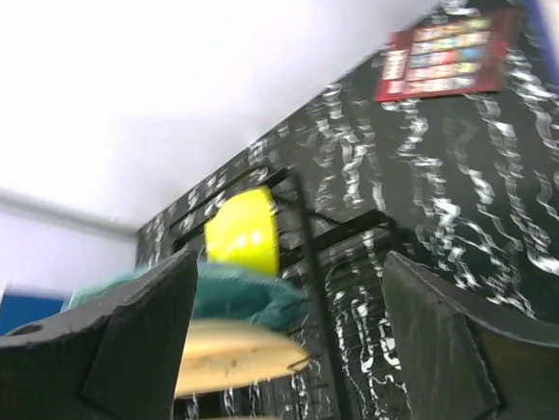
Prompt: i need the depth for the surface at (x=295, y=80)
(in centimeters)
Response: About 73.7 centimeters.

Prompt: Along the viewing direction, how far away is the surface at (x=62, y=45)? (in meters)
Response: Close to 0.610 meters.

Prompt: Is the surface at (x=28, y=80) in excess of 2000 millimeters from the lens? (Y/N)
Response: N.

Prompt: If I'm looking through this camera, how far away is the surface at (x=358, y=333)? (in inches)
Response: Depth: 21.4 inches.

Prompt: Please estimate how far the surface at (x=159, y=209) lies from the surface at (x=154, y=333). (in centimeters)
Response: They're about 100.4 centimeters apart.

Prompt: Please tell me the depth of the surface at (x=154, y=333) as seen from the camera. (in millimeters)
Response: Around 103 millimeters.

